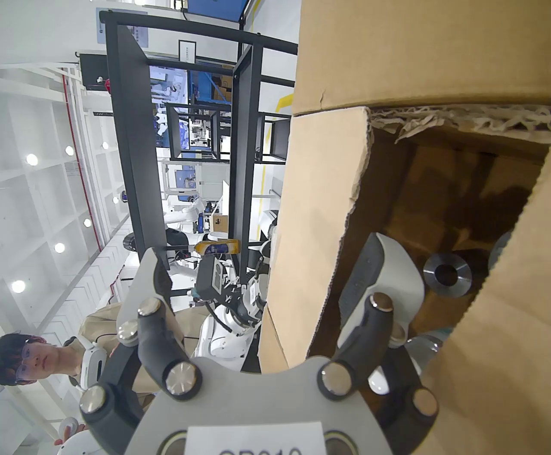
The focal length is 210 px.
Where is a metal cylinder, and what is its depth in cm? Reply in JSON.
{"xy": [447, 274], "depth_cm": 15.8}
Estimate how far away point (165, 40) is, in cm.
225.9
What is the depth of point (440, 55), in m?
0.06
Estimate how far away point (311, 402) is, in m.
0.05
